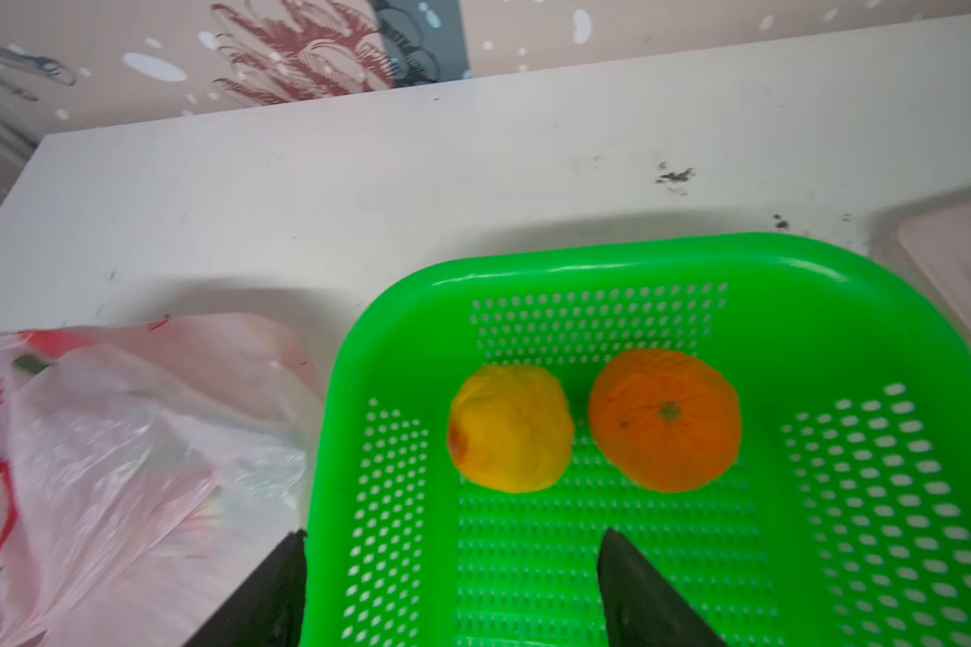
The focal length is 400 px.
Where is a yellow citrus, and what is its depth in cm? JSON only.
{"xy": [510, 428], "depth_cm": 19.8}
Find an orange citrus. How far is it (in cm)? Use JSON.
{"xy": [664, 419], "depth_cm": 18.7}
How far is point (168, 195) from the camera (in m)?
0.441
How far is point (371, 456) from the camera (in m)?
0.202
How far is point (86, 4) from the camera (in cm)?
41.0
